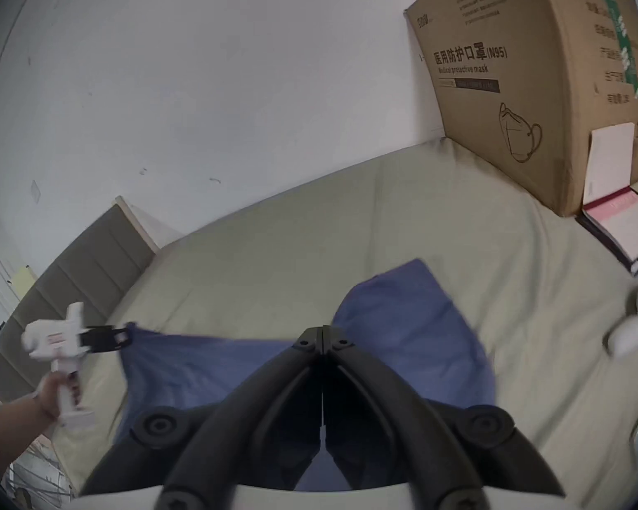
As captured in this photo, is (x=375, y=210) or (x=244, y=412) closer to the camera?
(x=244, y=412)

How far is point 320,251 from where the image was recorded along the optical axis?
48.7 cm

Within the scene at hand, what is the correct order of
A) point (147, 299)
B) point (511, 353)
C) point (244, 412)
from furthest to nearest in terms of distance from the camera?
1. point (147, 299)
2. point (511, 353)
3. point (244, 412)

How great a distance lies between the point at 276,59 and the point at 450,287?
2.733 feet

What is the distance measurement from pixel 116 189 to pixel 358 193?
1242mm

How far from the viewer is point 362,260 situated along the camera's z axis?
1.367ft

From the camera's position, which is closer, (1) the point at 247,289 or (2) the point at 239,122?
(1) the point at 247,289

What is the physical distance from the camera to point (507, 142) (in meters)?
0.370

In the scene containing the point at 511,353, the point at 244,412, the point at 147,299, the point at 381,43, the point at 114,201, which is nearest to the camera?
the point at 244,412

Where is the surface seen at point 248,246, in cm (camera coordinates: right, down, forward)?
(-20.0, -2.2, 64.7)

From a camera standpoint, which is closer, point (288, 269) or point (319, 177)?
point (288, 269)

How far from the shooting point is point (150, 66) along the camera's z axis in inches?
22.00

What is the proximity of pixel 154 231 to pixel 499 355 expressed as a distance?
55.84 inches

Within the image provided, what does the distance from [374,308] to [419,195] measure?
1.052ft

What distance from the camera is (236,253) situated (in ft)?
2.121

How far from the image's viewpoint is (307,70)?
24.46 inches

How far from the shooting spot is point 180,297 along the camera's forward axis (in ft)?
1.925

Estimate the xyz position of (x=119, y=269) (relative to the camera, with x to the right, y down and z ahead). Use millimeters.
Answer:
(-954, 94, 858)

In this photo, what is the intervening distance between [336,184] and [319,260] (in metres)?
0.368

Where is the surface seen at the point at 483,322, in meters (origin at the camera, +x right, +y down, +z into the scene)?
(0.203, 0.088, 0.237)

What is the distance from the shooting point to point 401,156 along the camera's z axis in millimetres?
716

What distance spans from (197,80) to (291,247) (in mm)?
738

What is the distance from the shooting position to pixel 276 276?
48.2 centimetres
